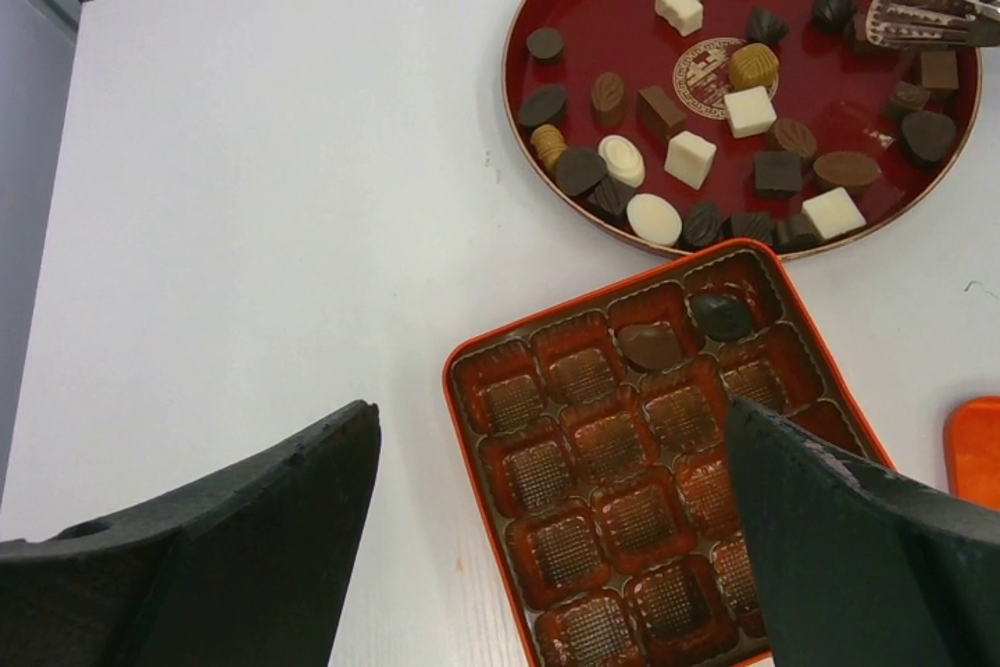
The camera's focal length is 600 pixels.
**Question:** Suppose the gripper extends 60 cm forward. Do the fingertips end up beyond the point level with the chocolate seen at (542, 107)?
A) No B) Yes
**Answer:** B) Yes

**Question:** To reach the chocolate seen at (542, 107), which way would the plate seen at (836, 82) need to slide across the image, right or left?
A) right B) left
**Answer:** B) left

